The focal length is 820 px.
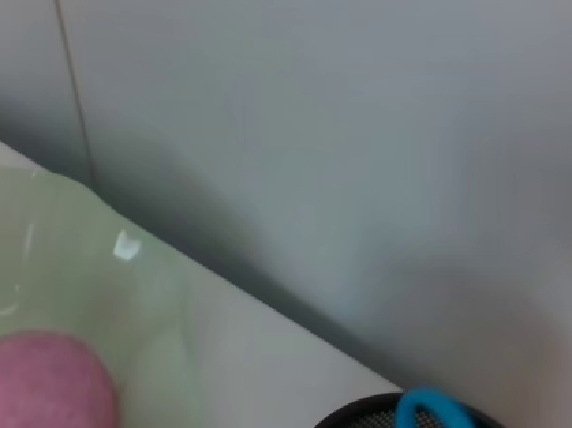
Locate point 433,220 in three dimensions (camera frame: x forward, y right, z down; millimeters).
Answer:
(309, 55, 2)

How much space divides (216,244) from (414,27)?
0.655ft

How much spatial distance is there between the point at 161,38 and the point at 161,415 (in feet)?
0.501

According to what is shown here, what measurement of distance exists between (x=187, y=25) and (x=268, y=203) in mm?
90

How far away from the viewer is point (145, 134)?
0.401 metres

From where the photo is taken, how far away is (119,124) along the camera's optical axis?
1.348ft

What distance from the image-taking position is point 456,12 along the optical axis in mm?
245

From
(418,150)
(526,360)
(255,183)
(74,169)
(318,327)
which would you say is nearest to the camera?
(418,150)

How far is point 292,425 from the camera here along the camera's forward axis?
1.176 feet

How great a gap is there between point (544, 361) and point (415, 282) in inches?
2.24

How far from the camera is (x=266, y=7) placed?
29.3 cm

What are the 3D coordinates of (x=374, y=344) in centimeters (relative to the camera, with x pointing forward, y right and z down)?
(39.0, 4.2, 6.1)

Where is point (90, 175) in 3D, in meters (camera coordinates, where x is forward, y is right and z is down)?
(0.467, -0.111, -0.022)

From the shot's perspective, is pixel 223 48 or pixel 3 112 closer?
pixel 223 48

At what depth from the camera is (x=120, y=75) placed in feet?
1.251

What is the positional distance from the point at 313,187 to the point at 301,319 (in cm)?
10.1

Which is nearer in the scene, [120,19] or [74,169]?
[120,19]

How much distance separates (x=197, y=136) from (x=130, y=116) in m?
0.045

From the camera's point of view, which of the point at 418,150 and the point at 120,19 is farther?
the point at 120,19

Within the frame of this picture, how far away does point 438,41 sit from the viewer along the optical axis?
0.256 meters

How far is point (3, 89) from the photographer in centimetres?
46.2

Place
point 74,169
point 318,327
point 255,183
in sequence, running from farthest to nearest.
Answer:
point 74,169 → point 318,327 → point 255,183

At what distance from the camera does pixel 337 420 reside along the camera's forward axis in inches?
9.81
